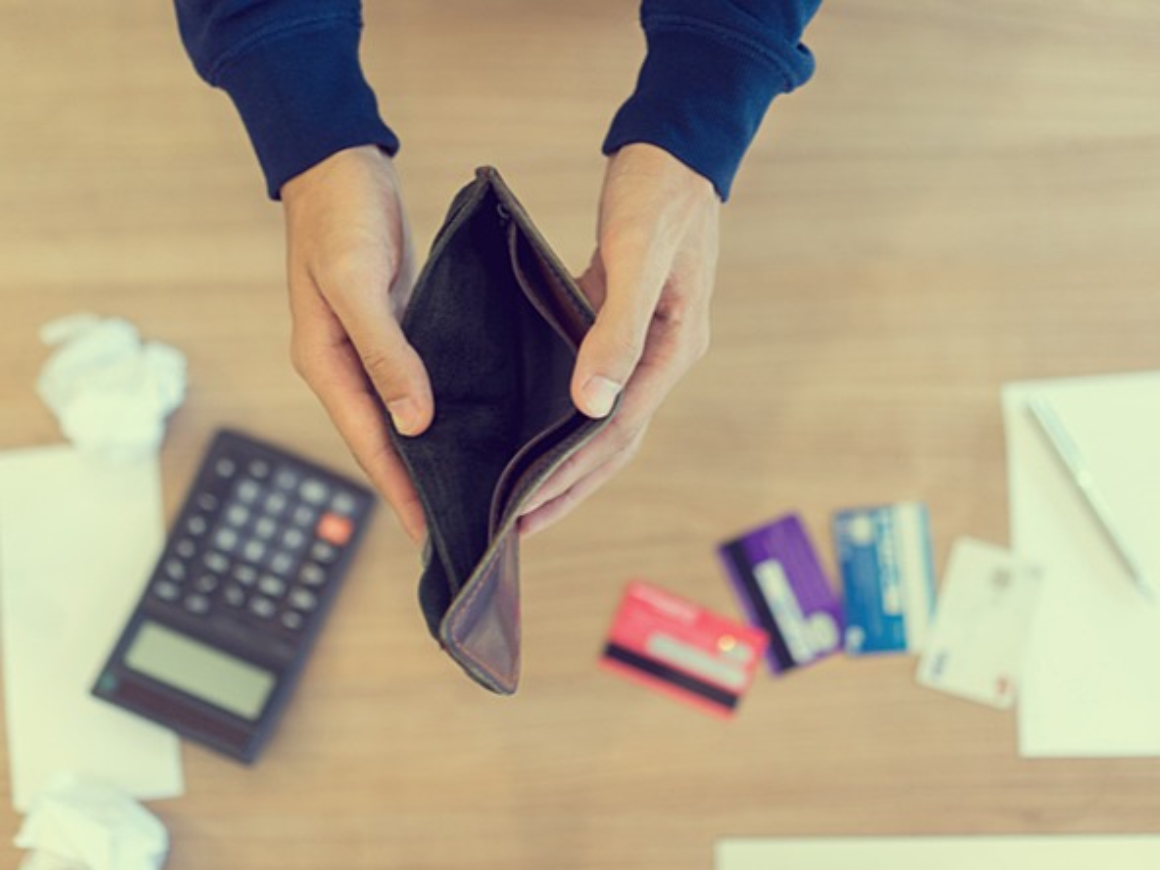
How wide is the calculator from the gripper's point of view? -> around 3.8 inches
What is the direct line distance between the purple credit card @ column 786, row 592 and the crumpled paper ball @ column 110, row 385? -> around 15.1 inches
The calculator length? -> around 6.4 inches
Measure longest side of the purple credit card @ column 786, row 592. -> around 3.1 inches
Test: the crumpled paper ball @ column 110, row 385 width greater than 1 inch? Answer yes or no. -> yes
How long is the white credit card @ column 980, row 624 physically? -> around 3.3 inches
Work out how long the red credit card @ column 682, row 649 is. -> around 3.2 inches
